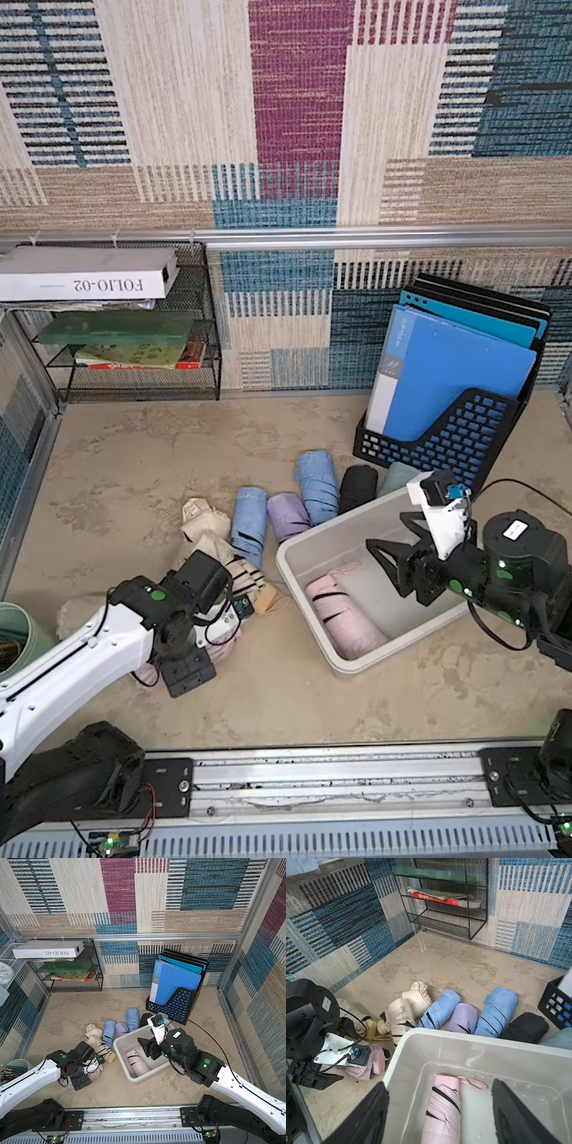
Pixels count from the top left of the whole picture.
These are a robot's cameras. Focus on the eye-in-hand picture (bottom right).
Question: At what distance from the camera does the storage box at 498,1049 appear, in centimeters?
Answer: About 24.8 cm.

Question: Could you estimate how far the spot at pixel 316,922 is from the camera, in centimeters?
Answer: 59.0 cm from the camera.

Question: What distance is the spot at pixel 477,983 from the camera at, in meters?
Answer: The spot at pixel 477,983 sits about 0.533 m away.

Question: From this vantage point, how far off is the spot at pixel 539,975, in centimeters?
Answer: Roughly 49.6 cm.

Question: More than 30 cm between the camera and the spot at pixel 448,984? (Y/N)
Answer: Y

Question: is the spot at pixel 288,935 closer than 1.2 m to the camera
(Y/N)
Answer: Y

